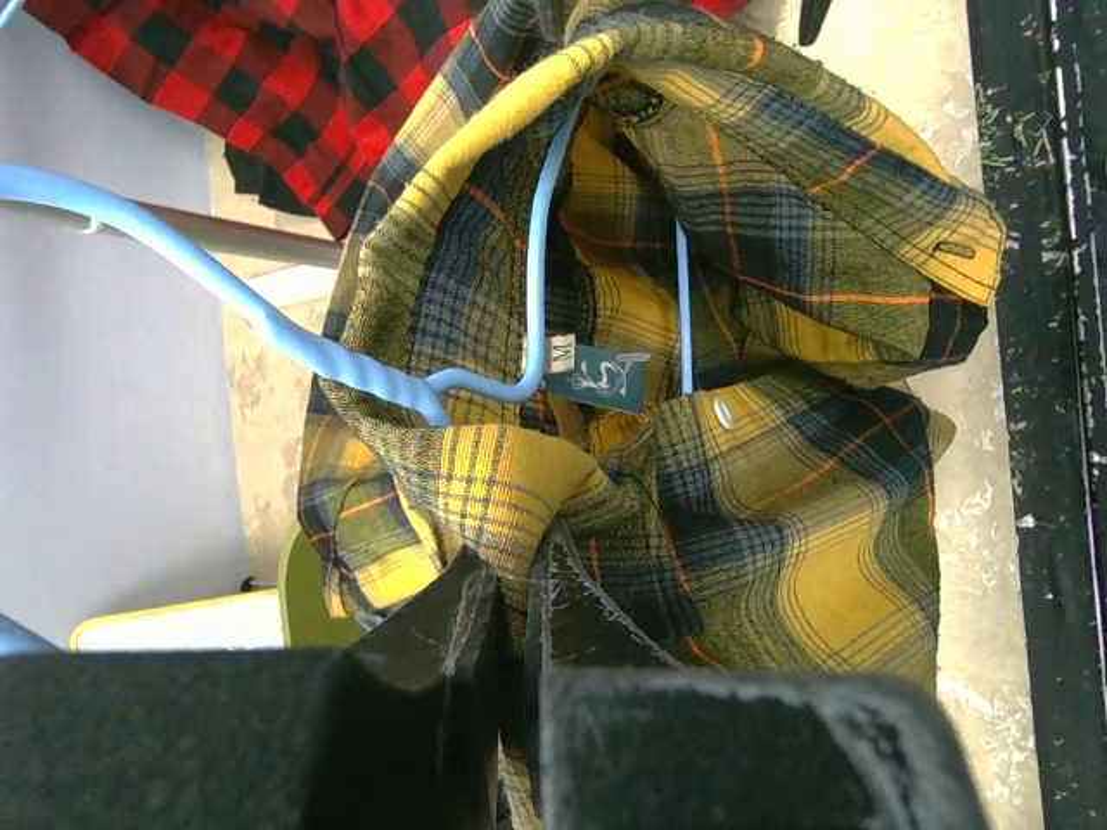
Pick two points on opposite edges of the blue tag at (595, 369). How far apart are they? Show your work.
Real size ~ 1.4 cm
Edge pixels: (591, 403), (599, 348)
Size in the image = sqrt((599 - 591)**2 + (403 - 348)**2) = 56 px
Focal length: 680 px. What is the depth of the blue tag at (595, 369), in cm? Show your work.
Depth = focal length * real size / size in the image = 680 * 1.4 / 56 = 17.0 cm
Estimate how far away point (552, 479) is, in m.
0.122
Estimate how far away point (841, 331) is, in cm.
22.2
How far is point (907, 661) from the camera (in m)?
0.232
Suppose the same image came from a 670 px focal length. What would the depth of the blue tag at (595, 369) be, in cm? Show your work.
Depth = focal length * real size / size in the image = 670 * 1.4 / 56 = 16.7 cm
